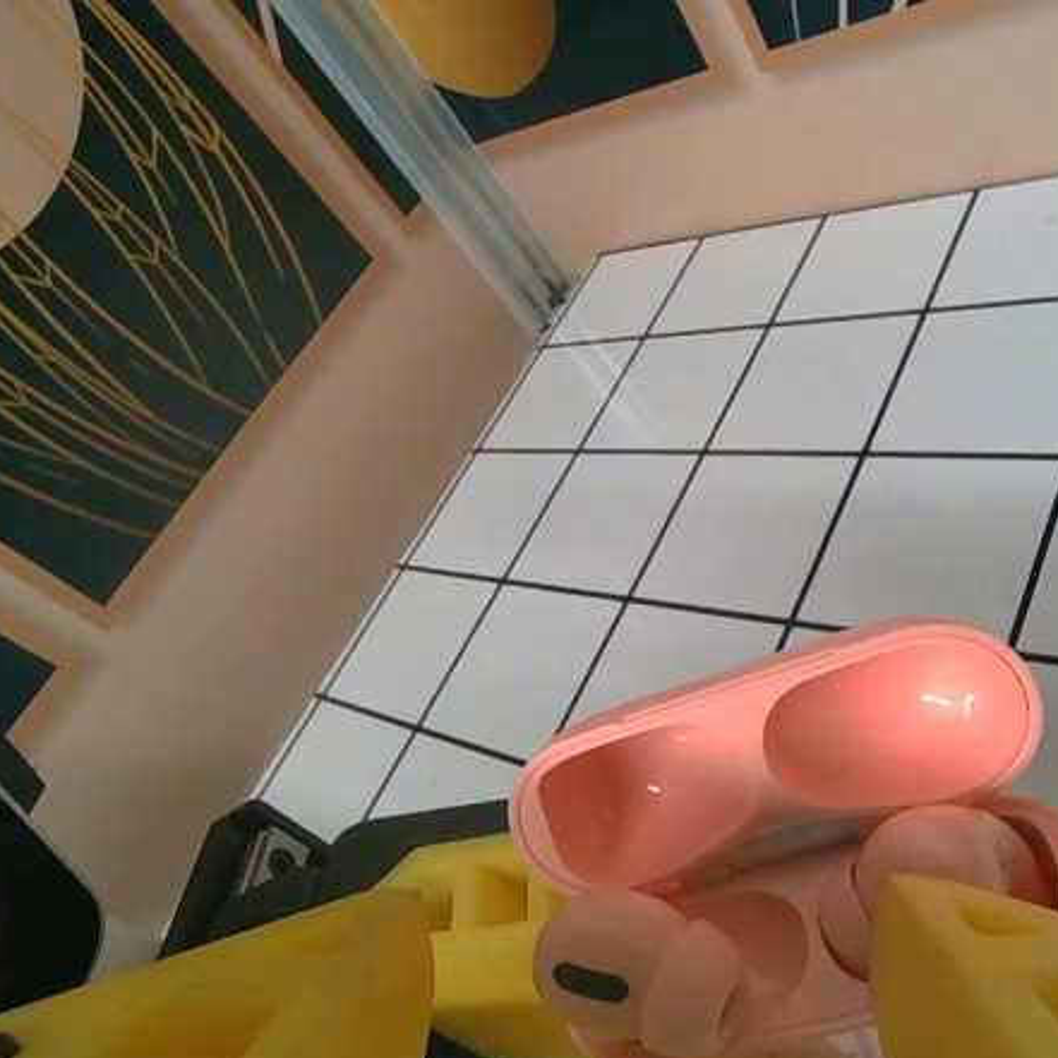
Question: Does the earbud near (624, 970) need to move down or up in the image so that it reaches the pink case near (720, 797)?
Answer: up

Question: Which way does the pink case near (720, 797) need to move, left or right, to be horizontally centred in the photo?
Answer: left

